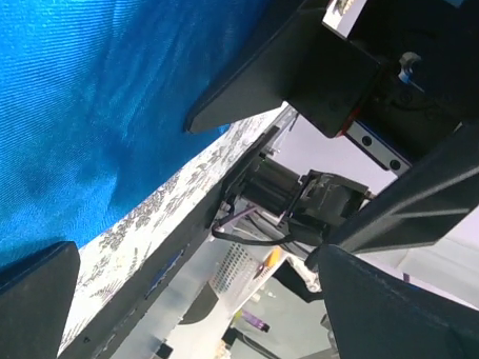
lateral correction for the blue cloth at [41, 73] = left
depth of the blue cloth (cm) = 9.2
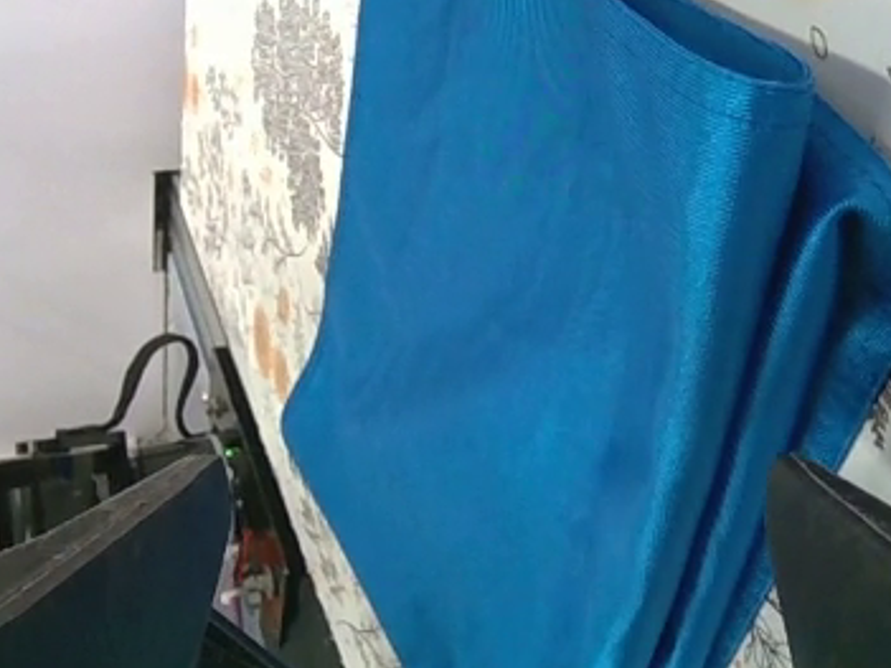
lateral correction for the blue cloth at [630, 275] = right
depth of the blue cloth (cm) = 19.7
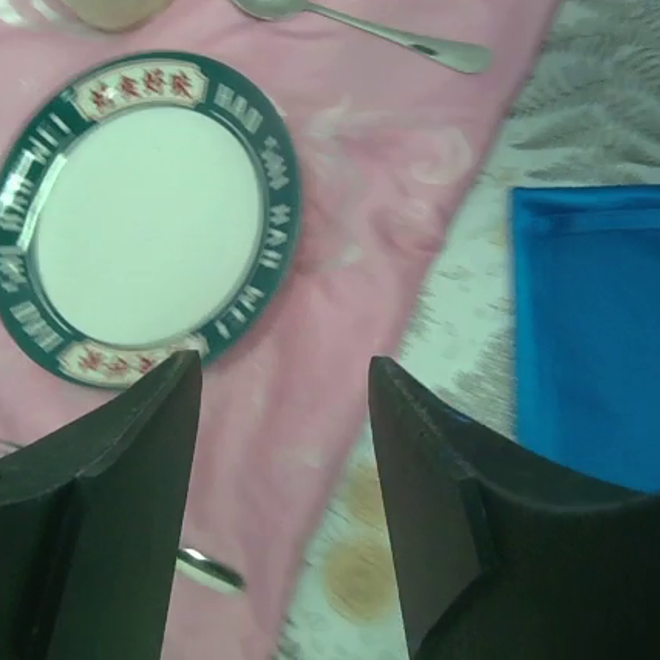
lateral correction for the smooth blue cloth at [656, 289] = right
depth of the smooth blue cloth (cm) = 28.1
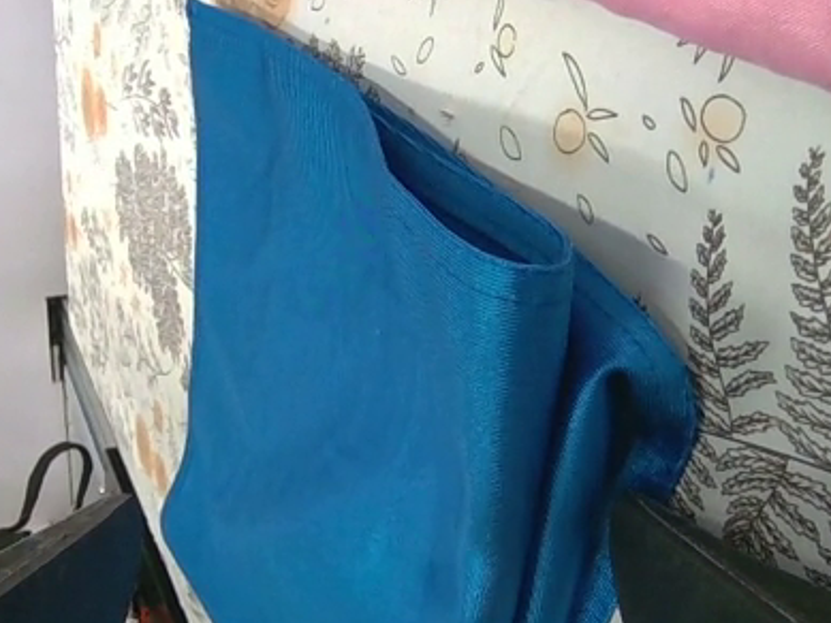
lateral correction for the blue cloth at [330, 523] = left
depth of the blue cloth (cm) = 26.3
